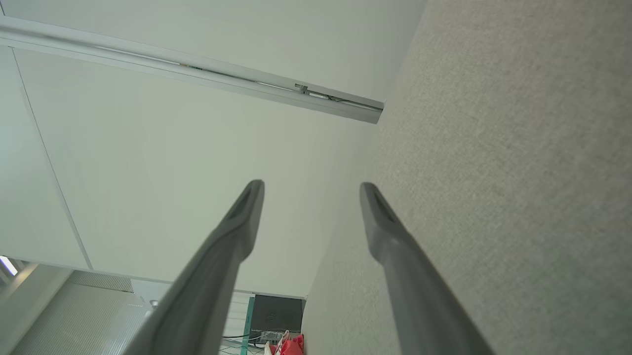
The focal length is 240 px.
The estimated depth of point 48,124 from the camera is 67.6 centimetres.
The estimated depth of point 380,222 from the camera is 8.2 centimetres.
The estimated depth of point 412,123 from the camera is 27.3 centimetres.
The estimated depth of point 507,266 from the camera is 13.9 centimetres.
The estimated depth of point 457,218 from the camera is 18.0 centimetres.
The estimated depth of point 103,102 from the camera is 65.1 centimetres.
